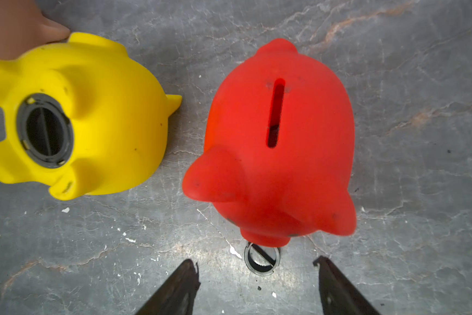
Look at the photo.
Along the line the hand is pointing, how far ahead of the fingertips does the red pig at (x=280, y=141) lie? Answer: around 1.9 centimeters
Is the red pig at (x=280, y=141) located on the left relative to the gripper in this image? Write 1 for yes and 0 for no. Answer: 0
Which way in the onboard image, up or down, gets the tool pointing at the red pig at (x=280, y=141)? Answer: up
